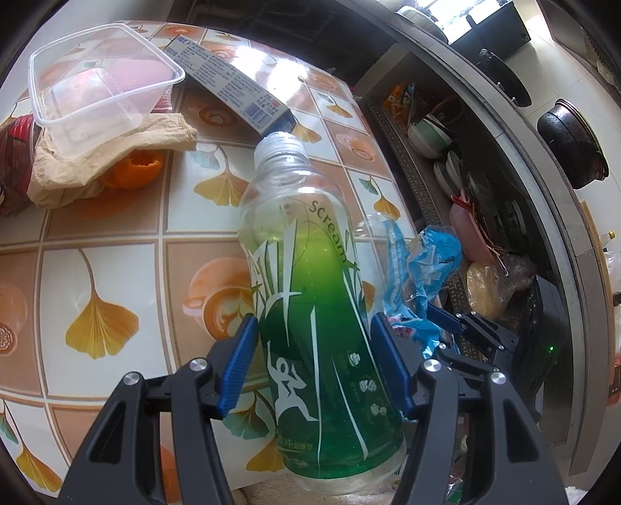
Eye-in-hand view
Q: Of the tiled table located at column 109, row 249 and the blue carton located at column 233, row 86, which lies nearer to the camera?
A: the tiled table
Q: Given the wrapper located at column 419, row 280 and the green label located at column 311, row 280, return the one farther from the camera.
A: the wrapper
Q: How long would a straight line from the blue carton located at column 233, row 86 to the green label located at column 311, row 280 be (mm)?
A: approximately 198 mm
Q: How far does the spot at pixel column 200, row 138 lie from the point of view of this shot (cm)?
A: approximately 18.3 cm
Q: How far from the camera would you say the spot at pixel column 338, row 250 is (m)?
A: approximately 0.117 m
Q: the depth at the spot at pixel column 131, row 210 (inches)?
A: approximately 5.1 in
